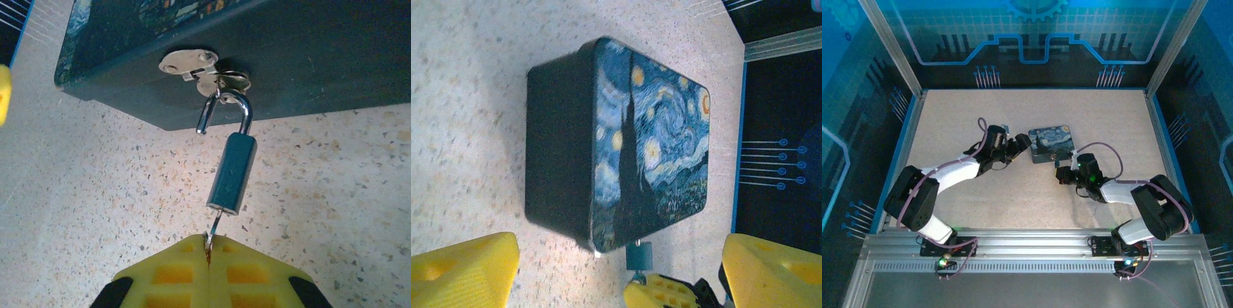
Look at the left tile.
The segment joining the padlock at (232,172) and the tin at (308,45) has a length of 4 cm.
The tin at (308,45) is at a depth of 7 cm.
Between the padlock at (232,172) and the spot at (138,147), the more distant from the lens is the spot at (138,147).
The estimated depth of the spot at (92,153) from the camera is 24 cm.
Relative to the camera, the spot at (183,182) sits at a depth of 16 cm.
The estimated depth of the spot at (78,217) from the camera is 22 cm.
